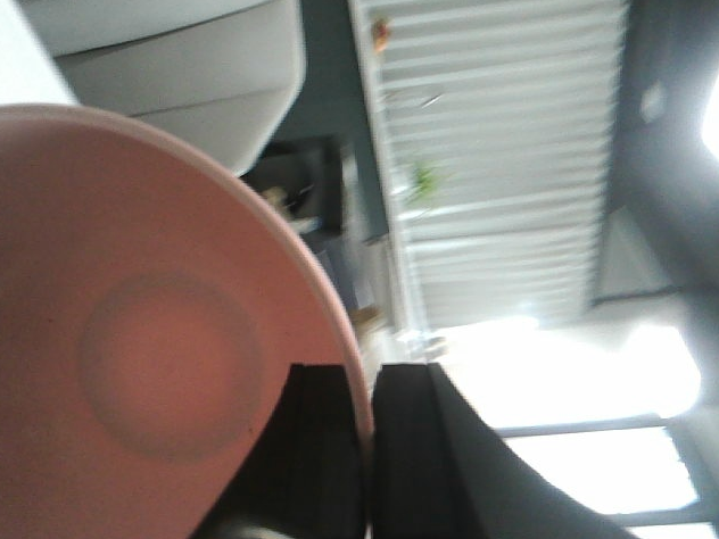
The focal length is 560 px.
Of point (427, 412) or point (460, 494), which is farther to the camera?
point (427, 412)

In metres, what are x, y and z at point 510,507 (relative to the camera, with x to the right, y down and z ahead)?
(0.018, 0.029, 0.069)

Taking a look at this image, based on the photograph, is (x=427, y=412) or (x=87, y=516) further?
(x=87, y=516)

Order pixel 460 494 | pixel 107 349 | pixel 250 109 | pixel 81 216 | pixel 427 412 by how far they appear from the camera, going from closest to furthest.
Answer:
1. pixel 460 494
2. pixel 427 412
3. pixel 81 216
4. pixel 107 349
5. pixel 250 109

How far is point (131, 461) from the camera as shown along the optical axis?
16.9cm

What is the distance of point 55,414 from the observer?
16.5 cm

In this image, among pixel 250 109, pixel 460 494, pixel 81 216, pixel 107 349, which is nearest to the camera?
pixel 460 494

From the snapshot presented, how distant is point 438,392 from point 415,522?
0.03 m

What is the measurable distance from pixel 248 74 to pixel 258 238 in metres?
0.94

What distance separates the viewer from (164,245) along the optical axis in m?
0.16

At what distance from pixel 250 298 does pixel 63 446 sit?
70mm

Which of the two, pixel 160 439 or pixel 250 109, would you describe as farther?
pixel 250 109

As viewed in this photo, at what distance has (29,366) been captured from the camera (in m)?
0.16

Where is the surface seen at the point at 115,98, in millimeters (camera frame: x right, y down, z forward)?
(-425, -298, 973)

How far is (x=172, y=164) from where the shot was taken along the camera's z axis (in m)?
0.13

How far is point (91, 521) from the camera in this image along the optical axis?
0.523ft

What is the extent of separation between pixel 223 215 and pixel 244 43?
0.94 meters

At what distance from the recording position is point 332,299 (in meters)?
0.11

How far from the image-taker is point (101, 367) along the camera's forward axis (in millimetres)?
169

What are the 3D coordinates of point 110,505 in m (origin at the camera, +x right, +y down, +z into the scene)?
(-0.071, 0.067, 0.163)

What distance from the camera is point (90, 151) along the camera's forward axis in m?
0.13

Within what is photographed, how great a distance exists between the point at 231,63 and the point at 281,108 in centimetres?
11.6
